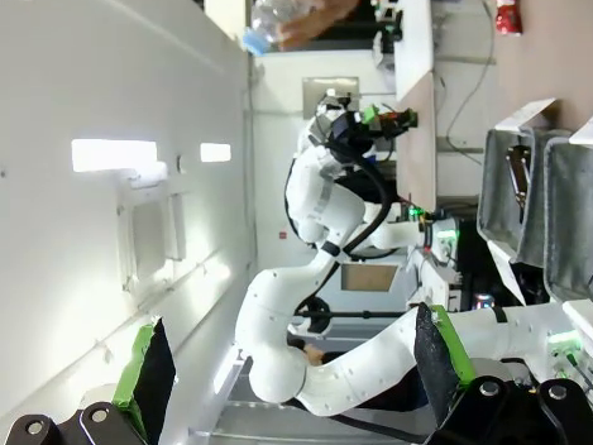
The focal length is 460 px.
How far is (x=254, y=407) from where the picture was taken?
4.577 metres

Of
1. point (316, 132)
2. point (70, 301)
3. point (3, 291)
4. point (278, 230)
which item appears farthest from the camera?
point (278, 230)

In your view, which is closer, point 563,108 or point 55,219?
point 563,108

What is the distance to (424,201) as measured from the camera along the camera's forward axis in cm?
212.4

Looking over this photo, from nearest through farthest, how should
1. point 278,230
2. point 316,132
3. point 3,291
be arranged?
point 316,132 → point 3,291 → point 278,230

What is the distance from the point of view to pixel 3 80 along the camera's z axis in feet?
5.365

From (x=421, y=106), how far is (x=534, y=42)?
1.343m

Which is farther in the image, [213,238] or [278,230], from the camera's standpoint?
[278,230]

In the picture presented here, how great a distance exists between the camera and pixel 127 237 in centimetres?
285.0

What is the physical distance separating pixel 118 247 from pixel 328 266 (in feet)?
6.950

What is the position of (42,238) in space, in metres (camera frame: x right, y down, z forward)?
(-1.218, 0.079, 1.981)

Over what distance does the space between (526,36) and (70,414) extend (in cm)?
247.1

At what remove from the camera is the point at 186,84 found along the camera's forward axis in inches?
153.84

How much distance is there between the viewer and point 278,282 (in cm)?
91.8

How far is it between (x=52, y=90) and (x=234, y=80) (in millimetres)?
3691

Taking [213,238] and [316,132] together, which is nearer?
[316,132]

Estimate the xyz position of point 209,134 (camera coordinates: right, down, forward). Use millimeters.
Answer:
(-878, -889, 4542)

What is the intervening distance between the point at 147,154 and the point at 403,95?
1.822m

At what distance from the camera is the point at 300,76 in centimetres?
595.9

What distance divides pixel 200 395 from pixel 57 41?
3.218 m

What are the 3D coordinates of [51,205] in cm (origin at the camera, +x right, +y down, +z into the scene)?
(-120.5, -8.2, 204.5)

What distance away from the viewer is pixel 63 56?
6.849 feet

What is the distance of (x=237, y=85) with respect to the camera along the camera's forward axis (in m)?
5.584
